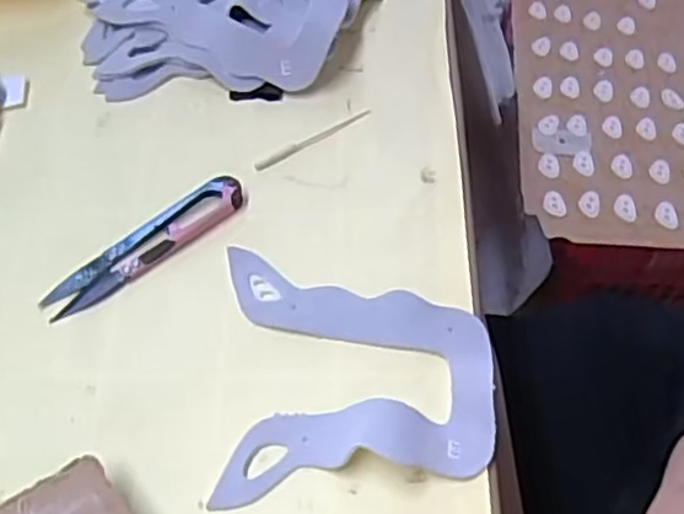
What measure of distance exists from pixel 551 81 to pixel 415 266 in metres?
0.42

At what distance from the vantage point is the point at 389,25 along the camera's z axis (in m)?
0.44

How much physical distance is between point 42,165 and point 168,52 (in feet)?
0.29

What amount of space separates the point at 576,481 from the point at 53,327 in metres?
0.32

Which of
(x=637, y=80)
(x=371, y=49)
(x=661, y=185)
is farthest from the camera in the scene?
(x=637, y=80)

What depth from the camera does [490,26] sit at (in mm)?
607

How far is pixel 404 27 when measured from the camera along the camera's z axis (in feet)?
1.43

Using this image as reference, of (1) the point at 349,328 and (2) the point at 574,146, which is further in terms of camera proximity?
(2) the point at 574,146

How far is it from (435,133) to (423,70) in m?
0.05

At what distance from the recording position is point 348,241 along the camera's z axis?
1.152ft

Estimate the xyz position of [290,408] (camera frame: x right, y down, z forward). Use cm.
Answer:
(-2.0, 6.3, 31.5)

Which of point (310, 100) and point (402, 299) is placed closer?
point (402, 299)

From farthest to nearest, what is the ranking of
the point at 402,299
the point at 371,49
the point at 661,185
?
1. the point at 661,185
2. the point at 371,49
3. the point at 402,299

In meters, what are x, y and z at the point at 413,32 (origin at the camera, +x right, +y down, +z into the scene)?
(0.042, -0.129, 0.431)

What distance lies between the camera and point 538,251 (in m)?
0.93

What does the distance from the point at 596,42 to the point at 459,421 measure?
1.789ft

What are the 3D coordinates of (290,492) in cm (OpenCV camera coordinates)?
(-1.9, 9.1, 29.5)

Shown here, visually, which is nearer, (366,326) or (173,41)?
(366,326)

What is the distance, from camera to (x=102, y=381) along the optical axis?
32.0 cm

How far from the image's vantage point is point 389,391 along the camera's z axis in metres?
0.32

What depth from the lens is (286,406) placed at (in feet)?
1.04

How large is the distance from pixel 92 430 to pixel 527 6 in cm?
62.0

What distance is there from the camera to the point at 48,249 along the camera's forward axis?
35.7 cm
